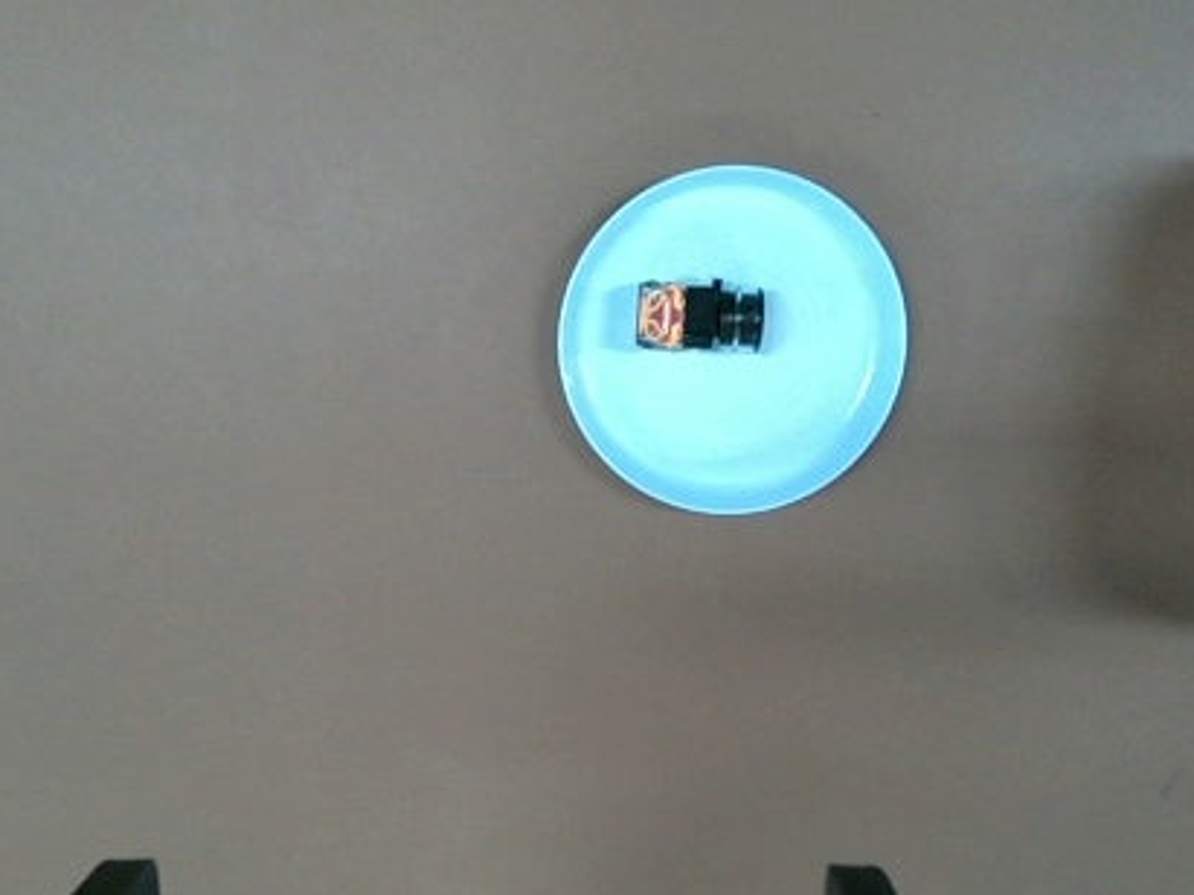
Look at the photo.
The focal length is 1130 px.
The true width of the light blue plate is 18.6 cm.
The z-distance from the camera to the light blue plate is 62.5 cm.
